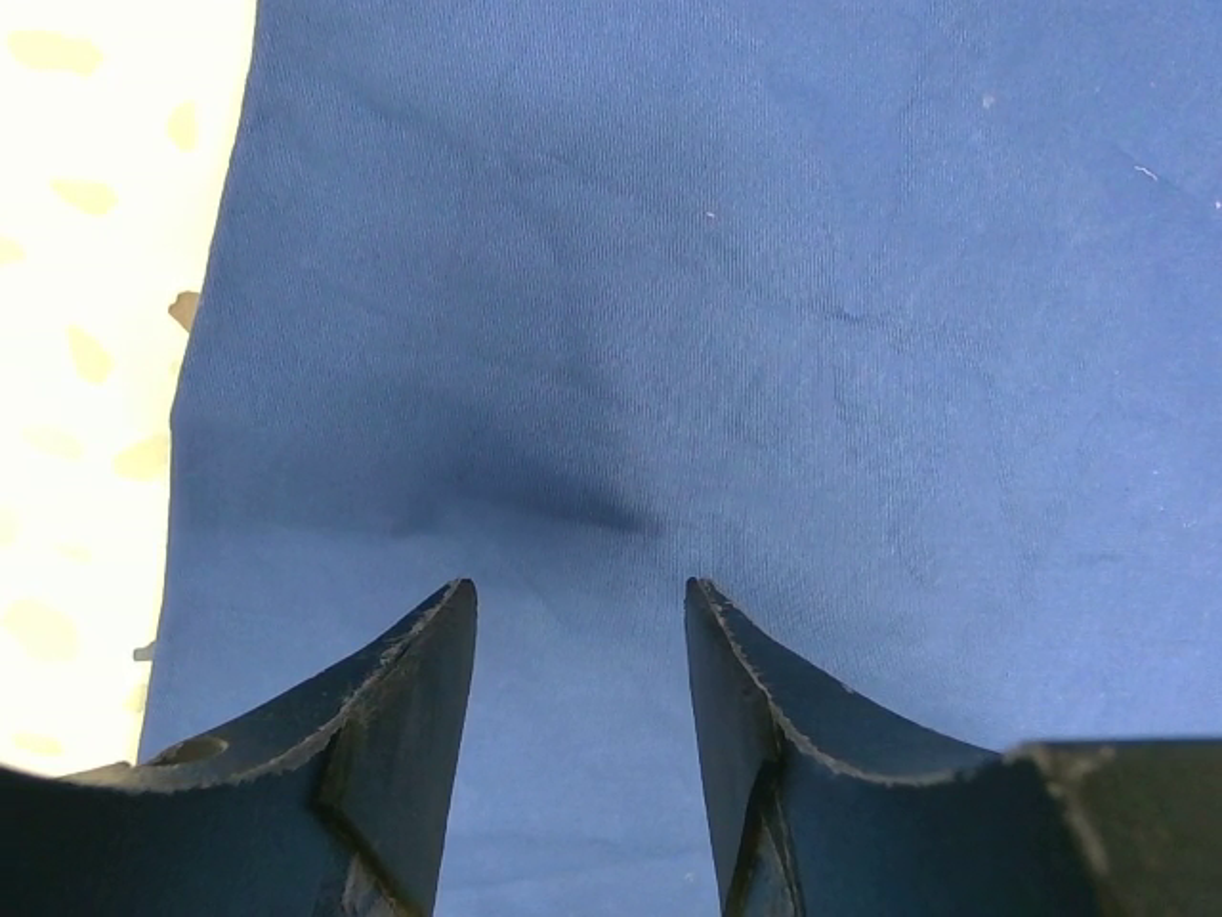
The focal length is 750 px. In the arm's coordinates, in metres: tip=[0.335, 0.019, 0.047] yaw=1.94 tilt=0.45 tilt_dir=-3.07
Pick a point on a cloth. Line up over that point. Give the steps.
Cloth: at (764, 287)
Spot straight below the gripper: (567, 509)
Gap right in the picture ~ 0.044 m
Gap up in the picture ~ 0.052 m
Picture right, in the arm's axes = (cos(yaw), sin(yaw)) = (cos(1.94), sin(1.94)) = (-0.361, 0.933)
Picture up, in the arm's axes = (-sin(yaw), cos(yaw)) = (-0.933, -0.361)
Move = gap right * picture right + gap up * picture up = 0.044 * (-0.361, 0.933) + 0.052 * (-0.933, -0.361) = (-0.064, 0.022) m
Goal = tip + move = (0.335, 0.019) + (-0.064, 0.022) = (0.271, 0.041) m
Length of the move = sqrt((-0.064)**2 + 0.022**2) = 0.068 m
Lined up before moving (within 0.02 m)? 0.068 >= 0.02, so no
